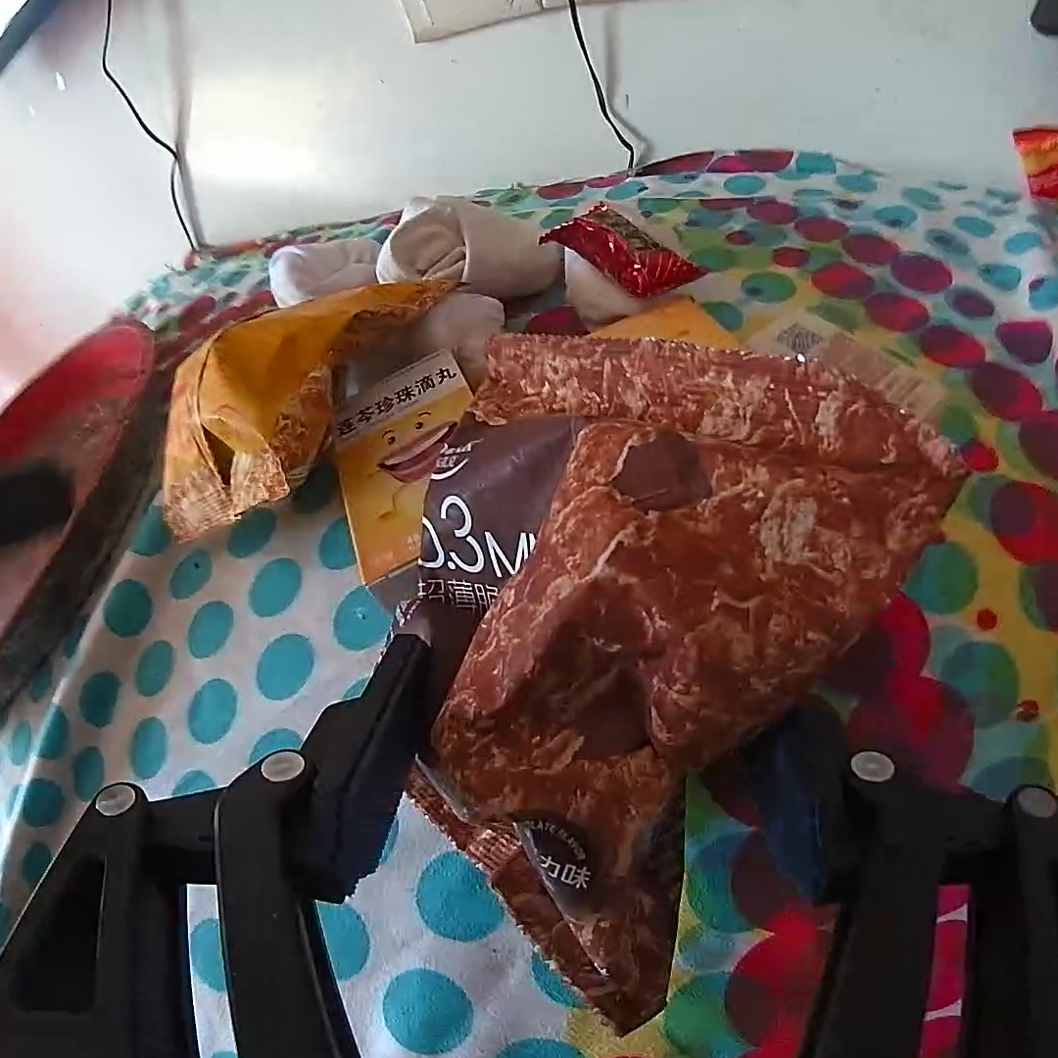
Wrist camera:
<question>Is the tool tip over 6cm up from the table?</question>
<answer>Nope</answer>
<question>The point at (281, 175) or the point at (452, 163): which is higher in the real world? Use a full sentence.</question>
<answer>The one that's higher is the point at (281, 175).</answer>
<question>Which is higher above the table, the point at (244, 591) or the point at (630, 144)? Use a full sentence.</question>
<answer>Of the point at (244, 591) and the point at (630, 144), the point at (630, 144) is higher.</answer>
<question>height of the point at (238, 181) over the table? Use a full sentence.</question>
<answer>The point at (238, 181) is 6.3cm above the table.</answer>
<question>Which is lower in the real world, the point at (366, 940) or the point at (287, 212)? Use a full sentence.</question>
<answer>The one that's lower is the point at (366, 940).</answer>
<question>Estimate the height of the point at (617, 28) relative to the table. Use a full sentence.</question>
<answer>Relative to the table, the height of the point at (617, 28) is 9.7cm.</answer>
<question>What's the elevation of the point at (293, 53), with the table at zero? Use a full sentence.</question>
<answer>Measured up from the table, the point at (293, 53) is at 14.4cm.</answer>
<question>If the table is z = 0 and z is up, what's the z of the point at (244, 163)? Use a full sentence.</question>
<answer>Relative to the table, the height of the point at (244, 163) is 7.6cm.</answer>
